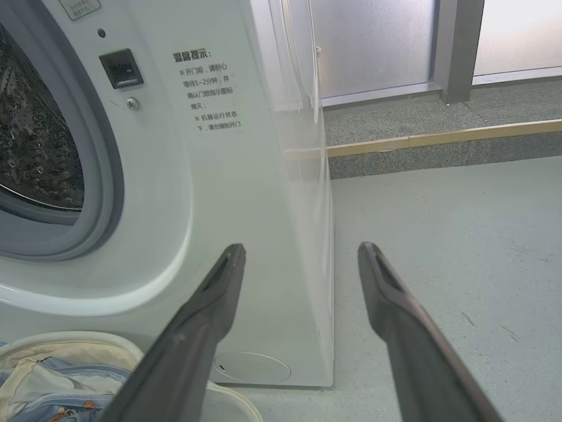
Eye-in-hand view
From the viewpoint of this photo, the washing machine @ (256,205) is 0.221 meters away.
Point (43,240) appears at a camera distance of 0.327 meters.
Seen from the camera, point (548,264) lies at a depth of 0.540 meters.
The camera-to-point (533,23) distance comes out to 0.852 meters.
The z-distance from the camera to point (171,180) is 0.239 meters.
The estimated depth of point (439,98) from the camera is 0.988 meters.
